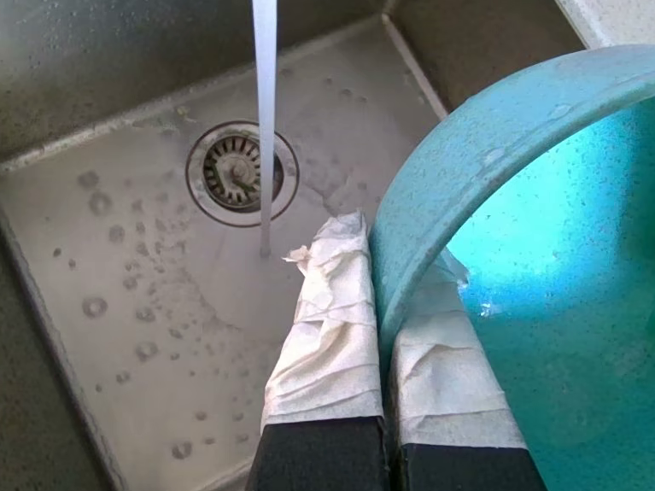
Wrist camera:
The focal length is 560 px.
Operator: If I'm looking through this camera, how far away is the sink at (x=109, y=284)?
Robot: 537 millimetres
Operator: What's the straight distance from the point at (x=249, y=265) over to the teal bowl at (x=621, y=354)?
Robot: 423 millimetres
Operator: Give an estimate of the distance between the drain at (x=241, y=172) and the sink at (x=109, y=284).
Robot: 176 millimetres
